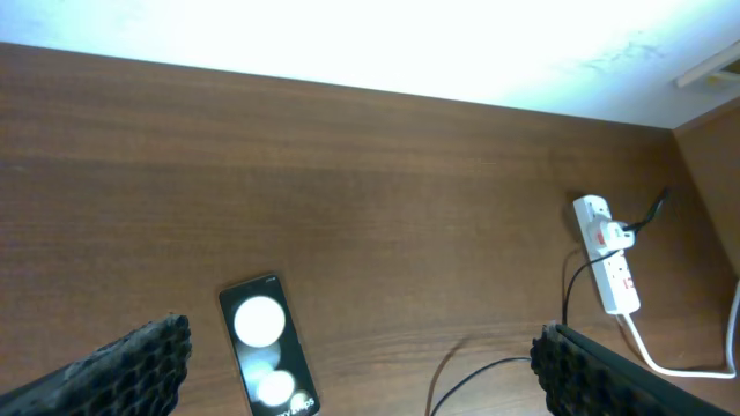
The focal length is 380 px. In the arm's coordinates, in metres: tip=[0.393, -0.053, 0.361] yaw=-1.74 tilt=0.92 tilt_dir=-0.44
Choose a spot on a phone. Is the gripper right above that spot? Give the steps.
Phone: pixel (268, 351)
Where the gripper would land: (256, 363)
Gap right in the picture ≈ 0.012 m
Gap up in the picture ≈ 0.012 m
Picture right, in the arm's axes = (cos(yaw), sin(yaw)) = (cos(-1.74), sin(-1.74)) = (-0.168, -0.986)
Picture up, in the arm's axes = (-sin(yaw), cos(yaw)) = (0.986, -0.168)
Move = gap right × picture right + gap up × picture up = 0.012 × (-0.168, -0.986) + 0.012 × (0.986, -0.168) = (0.010, -0.014) m
Target = tip + move = (0.393, -0.053) + (0.010, -0.014) = (0.403, -0.067) m
Length of the move = √(0.010² + (-0.014)²) = 0.017 m
Lined up (within 0.02 m)? 0.017 < 0.02, so yes
